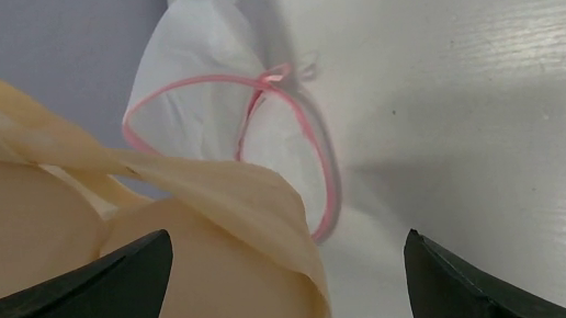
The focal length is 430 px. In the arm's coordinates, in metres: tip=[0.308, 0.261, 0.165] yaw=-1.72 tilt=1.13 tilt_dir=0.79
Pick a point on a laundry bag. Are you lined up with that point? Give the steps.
Laundry bag: pixel (206, 101)
Where the gripper would land if lowered straight down: (544, 180)
Error right in the picture ≈ -0.319 m
Error up in the picture ≈ 0.013 m
Picture right, in the arm's axes = (cos(yaw), sin(yaw)) = (cos(-1.72), sin(-1.72)) = (-0.149, -0.989)
Picture up, in the arm's axes = (-sin(yaw), cos(yaw)) = (0.989, -0.149)
Move = error right × picture right + error up × picture up = -0.319 × (-0.149, -0.989) + 0.013 × (0.989, -0.149) = (0.060, 0.314) m
Target = tip + move = (0.308, 0.261) + (0.060, 0.314) = (0.368, 0.575) m
Length of the move = √(0.060² + 0.314²) = 0.320 m
Lined up (within 0.02 m)? 0.320 ≥ 0.02, so no
